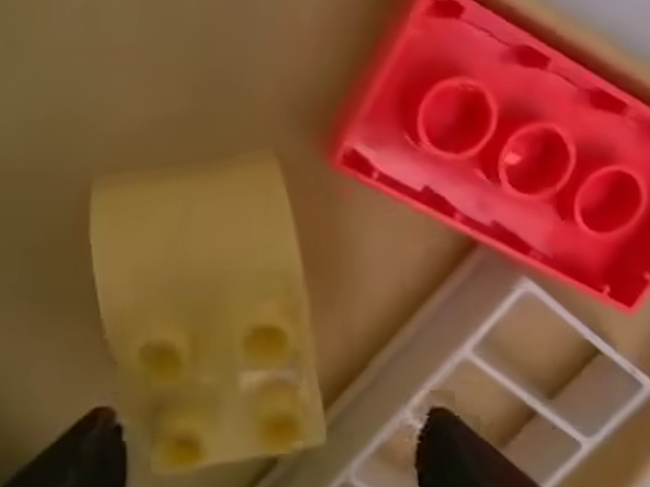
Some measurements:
How far to go forward till I'm level with the loose yellow block located at column 200, row 308 (centimetres)? No need to be exact. Just the number.
1
teleop check: sideways distance from claw to the loose yellow block located at column 200, row 308 (centimetres)? No need to be exact. Just the number. Positive means right.
-1
Is the red block located at column 531, row 143 sitting left or right of the fingertips?
right
For the red block located at column 531, row 143, give the up-or-down offset from the gripper's boresight in the wrist image. I need it in centimetres. No need to be exact. Just the number. Use signs: + is down.
-4
